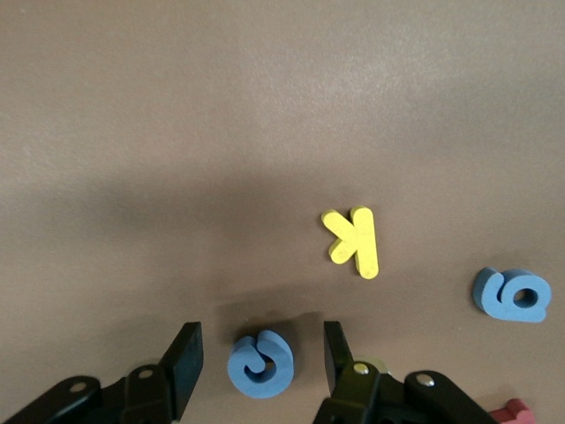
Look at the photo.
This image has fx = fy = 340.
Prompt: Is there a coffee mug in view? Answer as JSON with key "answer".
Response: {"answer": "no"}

Prompt: Distance of the spot at pixel (32, 58) from the lens? Round it. Say it as you would aloud.
Response: fourteen centimetres

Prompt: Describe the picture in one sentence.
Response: A black two-fingered gripper is over a plain brownish-grey surface with a yellow letter, two curled blue pieces and a partly hidden red piece.

Prompt: What's the range from the camera to the curled blue letter @ (259, 363)? Round it. Say it as you would aloud.
Response: sixteen centimetres

Prompt: Which object, the spot at pixel (441, 333) or the spot at pixel (238, 31), has more distance to the camera?
Response: the spot at pixel (441, 333)

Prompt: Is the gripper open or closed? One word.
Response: Open

